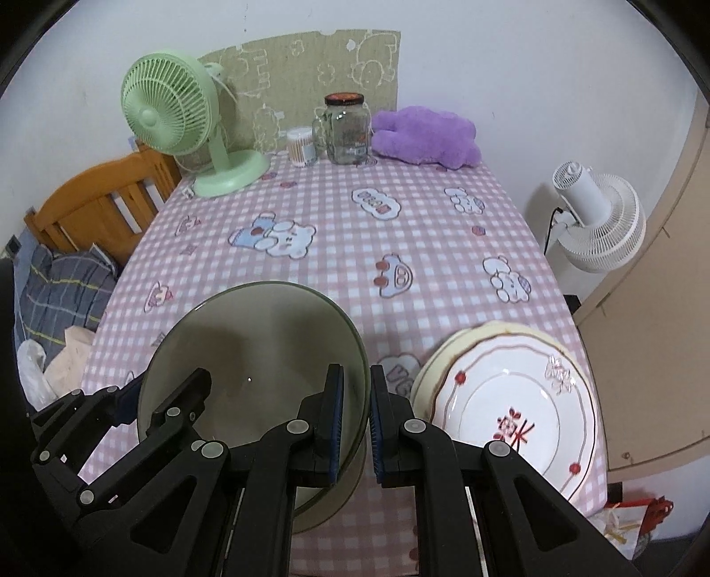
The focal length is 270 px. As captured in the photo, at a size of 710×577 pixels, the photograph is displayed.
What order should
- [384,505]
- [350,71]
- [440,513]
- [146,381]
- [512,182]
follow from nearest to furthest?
1. [440,513]
2. [146,381]
3. [384,505]
4. [350,71]
5. [512,182]

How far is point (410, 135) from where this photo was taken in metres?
0.448

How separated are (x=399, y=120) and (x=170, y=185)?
580mm

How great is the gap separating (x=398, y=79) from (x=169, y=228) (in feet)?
1.762

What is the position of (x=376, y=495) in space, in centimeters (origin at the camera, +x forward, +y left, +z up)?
(19.7, -2.1, -16.8)

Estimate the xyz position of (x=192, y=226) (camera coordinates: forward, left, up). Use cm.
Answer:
(40.8, 28.1, 13.8)

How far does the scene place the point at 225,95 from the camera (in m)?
0.415

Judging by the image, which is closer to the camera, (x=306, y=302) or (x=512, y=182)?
(x=306, y=302)

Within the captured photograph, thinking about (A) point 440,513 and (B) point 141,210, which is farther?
(B) point 141,210

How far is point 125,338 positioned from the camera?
11.25 inches

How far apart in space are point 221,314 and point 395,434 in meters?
0.119

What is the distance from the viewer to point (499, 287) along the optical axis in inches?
12.47

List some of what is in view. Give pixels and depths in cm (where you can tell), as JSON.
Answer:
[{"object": "white fan", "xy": [594, 222]}, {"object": "mint-green desk fan", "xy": [171, 111], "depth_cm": 26.1}, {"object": "bowl", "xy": [266, 337], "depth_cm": 15.2}, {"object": "glass jar", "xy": [346, 129]}, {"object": "pink gingham tablecloth", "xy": [355, 231], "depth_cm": 37.7}, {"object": "purple plush toy", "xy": [425, 136], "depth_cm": 43.9}]

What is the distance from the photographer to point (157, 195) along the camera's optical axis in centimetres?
59.4

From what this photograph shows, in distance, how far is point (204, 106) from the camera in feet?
0.918

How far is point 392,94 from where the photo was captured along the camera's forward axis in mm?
443

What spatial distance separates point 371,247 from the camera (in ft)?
1.178

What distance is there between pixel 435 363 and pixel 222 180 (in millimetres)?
492
